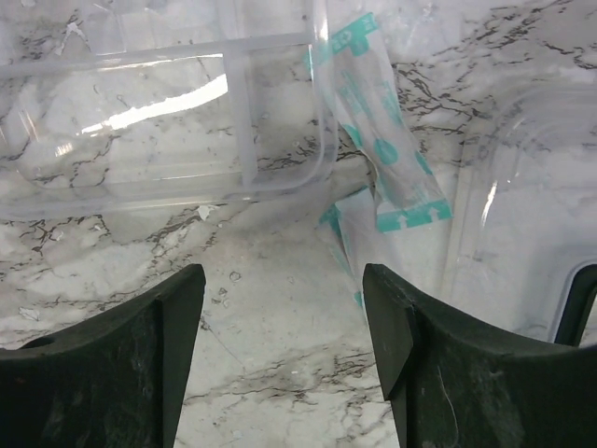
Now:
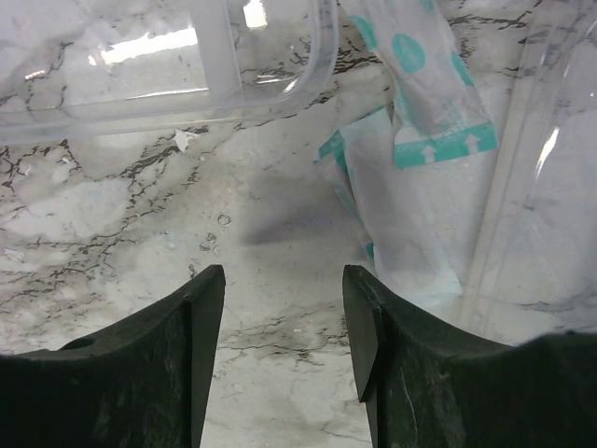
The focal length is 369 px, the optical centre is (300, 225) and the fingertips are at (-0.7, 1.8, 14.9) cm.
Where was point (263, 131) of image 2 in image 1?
[272, 204]
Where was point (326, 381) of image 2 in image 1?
[320, 419]
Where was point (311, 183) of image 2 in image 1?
[310, 244]
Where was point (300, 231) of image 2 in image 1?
[300, 284]
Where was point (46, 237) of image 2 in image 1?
[65, 296]
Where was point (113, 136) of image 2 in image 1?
[143, 208]
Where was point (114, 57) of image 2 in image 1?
[154, 147]
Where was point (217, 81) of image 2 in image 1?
[239, 166]
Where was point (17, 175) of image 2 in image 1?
[48, 240]
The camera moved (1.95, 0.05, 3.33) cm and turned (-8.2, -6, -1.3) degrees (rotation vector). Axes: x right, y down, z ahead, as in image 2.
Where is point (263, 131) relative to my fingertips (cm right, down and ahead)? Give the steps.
In image 1: (272, 204)
Lens distortion: small
Without the rotation = (272, 204) rotated by (8.2, 6, 1.3) degrees = (312, 150)
Shift in x = 312 − 263 = 49 px
Pixels from centre = 312 − 300 = 12 px
Depth = (focal length × move right − pixels from centre × move ahead) / shift = (369 × 1.95 − 12 × 3.33) / 49 = (719.55 − 39.96) / 49 = 679.59 / 49 = 13.9 cm
Right of the camera = (x − centre x) × depth / focal length = (263 − 300) × 13.9 / 369 = -1.4 cm
Down from the camera = (y − centre y) × depth / focal length = (131 − 225) × 13.9 / 369 = -3.5 cm
Offset = (right, down, depth) − fingertips = (-1.4, -3.5, 13.9) − (-0.7, 1.8, 14.9) = (-0.7, -5.3, -1.0) cm
Between the fingers? no
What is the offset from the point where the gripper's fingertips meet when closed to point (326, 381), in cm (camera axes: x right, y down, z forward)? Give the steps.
In image 1: (320, 419)
Lens distortion: small
Without the rotation = (320, 419) rotated by (8.2, 6, 1.3) degrees = (353, 358)
Shift in x = 353 − 326 = 27 px
Pixels from centre = 353 − 300 = 53 px
Depth = (focal length × move right − pixels from centre × move ahead) / shift = (369 × 1.95 − 53 × 3.33) / 27 = (719.55 − 176.49) / 27 = 543.06 / 27 = 20.1 cm
Right of the camera = (x − centre x) × depth / focal length = (326 − 300) × 20.1 / 369 = 1.4 cm
Down from the camera = (y − centre y) × depth / focal length = (381 − 225) × 20.1 / 369 = 8.5 cm
Offset = (right, down, depth) − fingertips = (1.4, 8.5, 20.1) − (-0.7, 1.8, 14.9) = (2.1, 6.7, 5.2) cm
Between the fingers? no
